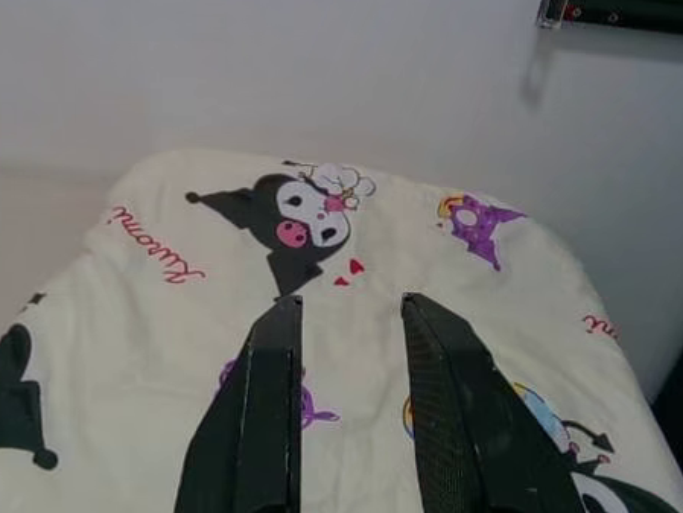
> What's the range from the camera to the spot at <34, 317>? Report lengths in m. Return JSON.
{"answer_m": 0.588}
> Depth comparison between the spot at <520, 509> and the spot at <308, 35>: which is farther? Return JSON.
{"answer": "spot at <308, 35>"}
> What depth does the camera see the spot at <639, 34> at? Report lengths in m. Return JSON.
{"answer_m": 0.864}
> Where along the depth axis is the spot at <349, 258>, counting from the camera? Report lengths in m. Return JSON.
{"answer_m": 0.772}
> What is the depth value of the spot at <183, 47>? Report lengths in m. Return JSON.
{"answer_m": 0.855}
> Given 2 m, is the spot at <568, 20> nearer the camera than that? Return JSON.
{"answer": true}
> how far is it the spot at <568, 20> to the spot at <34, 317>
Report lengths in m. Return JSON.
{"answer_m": 0.756}
